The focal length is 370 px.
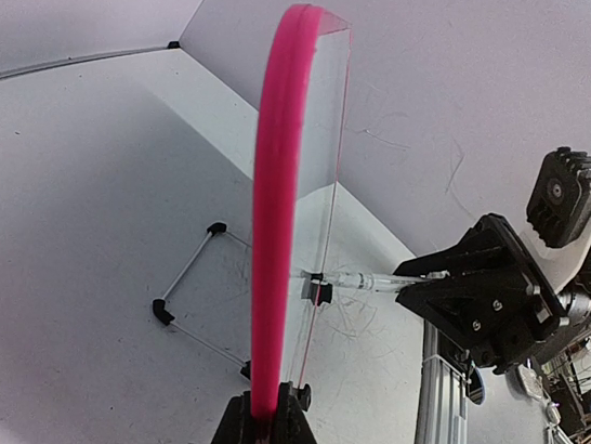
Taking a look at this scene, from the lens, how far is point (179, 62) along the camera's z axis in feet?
2.176

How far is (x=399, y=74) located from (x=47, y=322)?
67.1 cm

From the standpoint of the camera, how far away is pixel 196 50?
0.735 metres

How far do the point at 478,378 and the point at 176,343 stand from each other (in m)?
0.544

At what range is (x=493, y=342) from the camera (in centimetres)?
21.5

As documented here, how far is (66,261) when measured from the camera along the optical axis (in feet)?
0.920

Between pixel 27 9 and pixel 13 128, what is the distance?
0.559 ft

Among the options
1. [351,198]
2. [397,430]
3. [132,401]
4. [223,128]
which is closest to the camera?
[132,401]

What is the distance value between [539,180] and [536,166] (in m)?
0.559

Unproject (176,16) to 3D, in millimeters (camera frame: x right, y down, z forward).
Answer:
(-238, -425, 653)

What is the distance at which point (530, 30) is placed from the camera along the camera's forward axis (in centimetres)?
52.7

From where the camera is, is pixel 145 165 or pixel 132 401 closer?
pixel 132 401

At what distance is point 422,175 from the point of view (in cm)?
71.6

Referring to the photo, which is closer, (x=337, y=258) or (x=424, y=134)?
(x=337, y=258)

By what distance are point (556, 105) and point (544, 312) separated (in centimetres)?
58.4

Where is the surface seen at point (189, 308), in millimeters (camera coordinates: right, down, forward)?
(-101, 84, 340)

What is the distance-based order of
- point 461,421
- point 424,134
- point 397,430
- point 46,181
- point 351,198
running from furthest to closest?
point 351,198 > point 424,134 > point 461,421 > point 397,430 > point 46,181

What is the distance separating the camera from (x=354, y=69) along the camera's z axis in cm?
66.7

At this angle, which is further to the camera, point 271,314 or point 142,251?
point 142,251

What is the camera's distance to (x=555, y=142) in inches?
23.54

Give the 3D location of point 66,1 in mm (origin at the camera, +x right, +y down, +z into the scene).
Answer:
(-312, -309, 378)

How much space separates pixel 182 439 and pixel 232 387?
0.073m

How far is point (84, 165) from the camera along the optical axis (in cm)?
35.9
